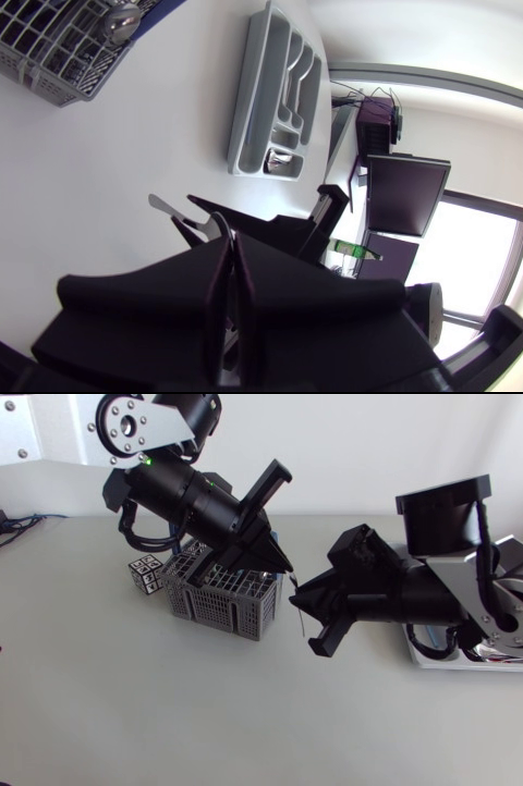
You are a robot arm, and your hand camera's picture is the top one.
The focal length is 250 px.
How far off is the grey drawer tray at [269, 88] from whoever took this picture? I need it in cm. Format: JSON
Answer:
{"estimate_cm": 47.0}
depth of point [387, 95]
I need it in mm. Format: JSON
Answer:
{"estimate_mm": 1248}
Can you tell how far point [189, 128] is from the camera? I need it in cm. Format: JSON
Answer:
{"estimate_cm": 36.5}
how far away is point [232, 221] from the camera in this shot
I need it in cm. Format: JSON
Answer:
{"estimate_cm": 15.0}
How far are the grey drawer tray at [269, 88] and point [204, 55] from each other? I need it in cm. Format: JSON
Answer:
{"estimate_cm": 16.3}
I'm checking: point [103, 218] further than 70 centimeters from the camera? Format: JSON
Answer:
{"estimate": false}
